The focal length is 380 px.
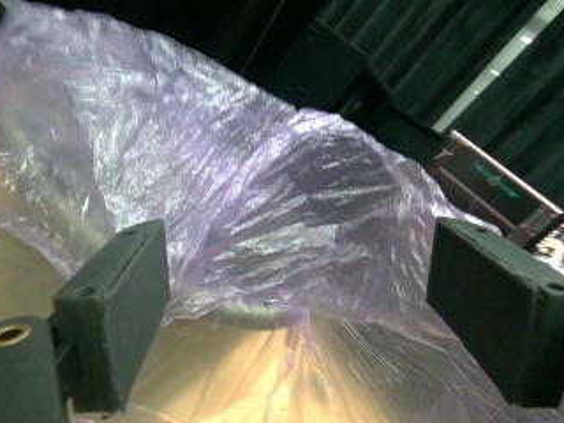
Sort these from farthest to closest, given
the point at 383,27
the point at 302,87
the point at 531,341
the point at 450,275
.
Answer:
the point at 383,27 > the point at 302,87 > the point at 450,275 > the point at 531,341

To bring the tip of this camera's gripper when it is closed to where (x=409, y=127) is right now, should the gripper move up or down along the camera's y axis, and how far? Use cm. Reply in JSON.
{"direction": "up", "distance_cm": 41.8}

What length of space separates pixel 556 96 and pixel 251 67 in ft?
4.792

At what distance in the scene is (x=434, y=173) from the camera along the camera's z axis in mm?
1875

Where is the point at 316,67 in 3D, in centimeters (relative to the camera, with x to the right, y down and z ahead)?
(14.5, -61.2, 163.9)

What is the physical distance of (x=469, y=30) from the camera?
6.590ft

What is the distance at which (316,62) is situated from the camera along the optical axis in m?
1.633

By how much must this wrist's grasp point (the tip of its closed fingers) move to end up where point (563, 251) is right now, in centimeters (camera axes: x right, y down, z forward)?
(122.1, 16.7, 160.2)

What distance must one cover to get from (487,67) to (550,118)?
0.390 metres

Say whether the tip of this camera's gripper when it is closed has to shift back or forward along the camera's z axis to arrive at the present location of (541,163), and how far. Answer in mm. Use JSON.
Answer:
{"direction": "forward", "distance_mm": 1783}

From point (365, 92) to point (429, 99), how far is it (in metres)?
0.344

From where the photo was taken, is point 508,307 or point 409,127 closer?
point 508,307

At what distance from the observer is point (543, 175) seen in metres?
1.886

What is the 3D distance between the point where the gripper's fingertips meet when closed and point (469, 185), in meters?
1.932

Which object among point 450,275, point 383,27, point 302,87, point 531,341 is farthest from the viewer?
point 383,27

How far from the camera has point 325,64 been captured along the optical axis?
163.2 cm

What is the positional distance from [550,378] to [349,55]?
1700 mm

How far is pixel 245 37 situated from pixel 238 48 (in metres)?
0.050

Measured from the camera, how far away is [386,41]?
2.175 metres

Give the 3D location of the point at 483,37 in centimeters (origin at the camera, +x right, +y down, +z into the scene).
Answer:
(102.6, -88.6, 198.6)

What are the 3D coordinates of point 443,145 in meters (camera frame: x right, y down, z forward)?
(0.755, -0.310, 1.829)

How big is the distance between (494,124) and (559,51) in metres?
0.412

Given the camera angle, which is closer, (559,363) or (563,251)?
(559,363)

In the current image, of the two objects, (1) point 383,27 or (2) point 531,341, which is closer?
(2) point 531,341

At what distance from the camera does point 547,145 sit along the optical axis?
188.9 centimetres

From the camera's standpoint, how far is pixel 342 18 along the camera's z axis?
225.5 centimetres

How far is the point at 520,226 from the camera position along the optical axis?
177.4 cm
